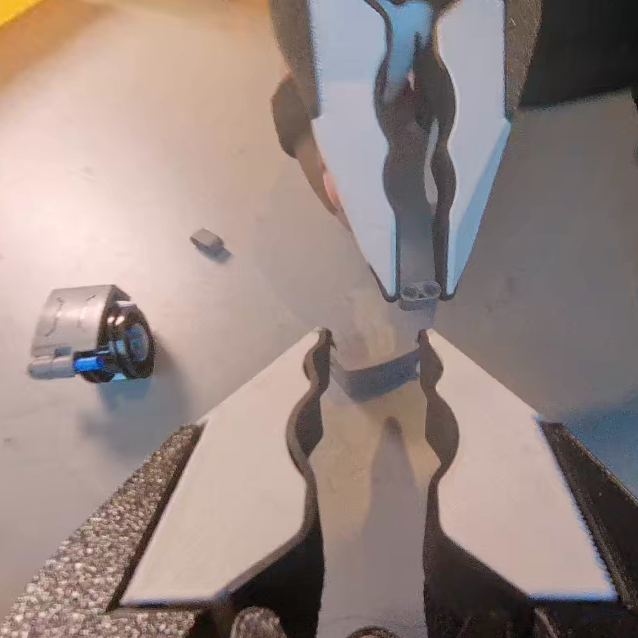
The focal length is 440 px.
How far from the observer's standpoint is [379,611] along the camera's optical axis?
0.481 feet

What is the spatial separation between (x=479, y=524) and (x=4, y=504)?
0.190 m

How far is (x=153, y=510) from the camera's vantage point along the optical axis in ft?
0.250

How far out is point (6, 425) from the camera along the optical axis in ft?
0.657

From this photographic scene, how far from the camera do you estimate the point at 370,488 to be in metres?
0.172

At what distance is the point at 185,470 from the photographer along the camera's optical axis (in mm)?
85

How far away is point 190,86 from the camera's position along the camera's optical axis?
323 mm

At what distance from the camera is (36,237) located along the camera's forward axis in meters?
0.258

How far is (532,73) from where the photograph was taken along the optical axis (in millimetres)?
296

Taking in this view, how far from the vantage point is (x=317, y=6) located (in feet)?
0.536

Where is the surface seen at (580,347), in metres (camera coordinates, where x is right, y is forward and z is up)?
(0.129, 0.200, -0.015)

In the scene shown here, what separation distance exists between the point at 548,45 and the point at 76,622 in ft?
1.218

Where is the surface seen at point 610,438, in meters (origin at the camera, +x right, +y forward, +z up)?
(0.130, 0.174, -0.053)

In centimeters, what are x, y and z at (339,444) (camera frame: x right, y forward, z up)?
(1.1, 18.4, -5.5)
